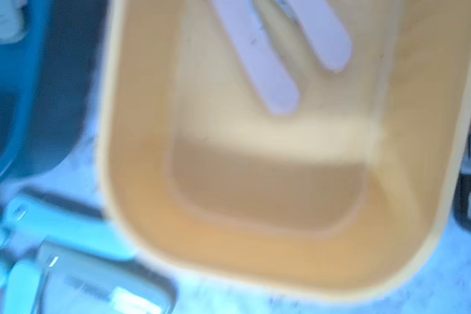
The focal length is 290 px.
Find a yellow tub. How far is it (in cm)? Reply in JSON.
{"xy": [303, 204], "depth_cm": 19.2}
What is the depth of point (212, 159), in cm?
19.1
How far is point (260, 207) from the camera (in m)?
0.192
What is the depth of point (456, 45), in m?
0.133
